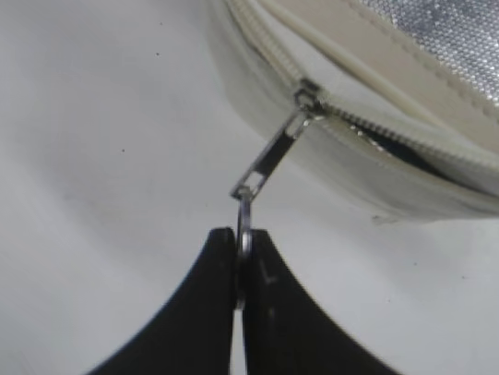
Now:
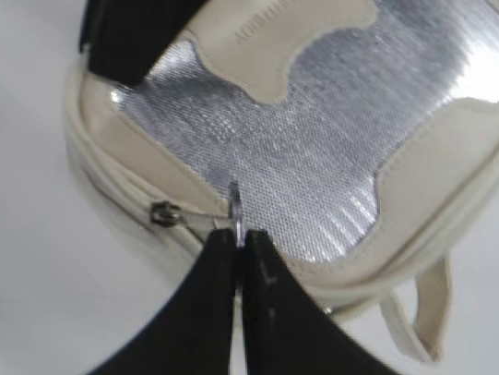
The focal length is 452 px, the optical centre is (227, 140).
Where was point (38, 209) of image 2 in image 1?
[143, 102]
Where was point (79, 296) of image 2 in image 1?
[188, 195]
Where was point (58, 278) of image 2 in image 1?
[166, 175]
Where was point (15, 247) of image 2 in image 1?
[121, 140]
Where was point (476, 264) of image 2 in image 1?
out of view
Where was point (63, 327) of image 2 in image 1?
[172, 225]
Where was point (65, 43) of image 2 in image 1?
out of view
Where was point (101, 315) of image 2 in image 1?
[212, 217]
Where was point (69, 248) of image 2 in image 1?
[177, 146]
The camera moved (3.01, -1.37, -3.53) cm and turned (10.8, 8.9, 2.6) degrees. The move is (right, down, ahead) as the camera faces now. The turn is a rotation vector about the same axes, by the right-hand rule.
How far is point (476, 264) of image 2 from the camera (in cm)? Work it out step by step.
Match in image 1: out of view, so can't triangulate
Depth by eye: about 30.8 cm
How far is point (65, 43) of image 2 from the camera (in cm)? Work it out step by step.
Match in image 1: out of view, so can't triangulate
Depth by eye: about 33.8 cm
